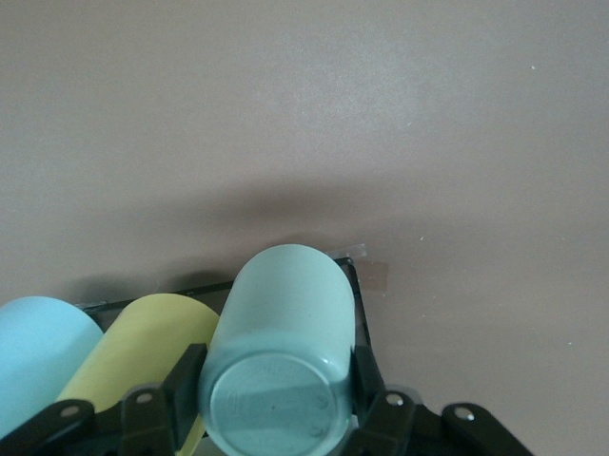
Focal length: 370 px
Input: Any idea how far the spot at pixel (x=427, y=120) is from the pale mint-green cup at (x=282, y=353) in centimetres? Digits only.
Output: 19.9
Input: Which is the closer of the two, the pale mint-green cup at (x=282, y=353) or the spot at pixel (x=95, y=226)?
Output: pale mint-green cup at (x=282, y=353)
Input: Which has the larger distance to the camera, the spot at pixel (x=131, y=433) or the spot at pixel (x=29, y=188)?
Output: spot at pixel (x=29, y=188)
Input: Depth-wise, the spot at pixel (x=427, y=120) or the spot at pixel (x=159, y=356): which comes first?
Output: spot at pixel (x=159, y=356)
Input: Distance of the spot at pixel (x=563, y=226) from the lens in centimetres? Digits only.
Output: 27.1
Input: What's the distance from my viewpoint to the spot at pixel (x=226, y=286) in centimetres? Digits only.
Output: 27.9
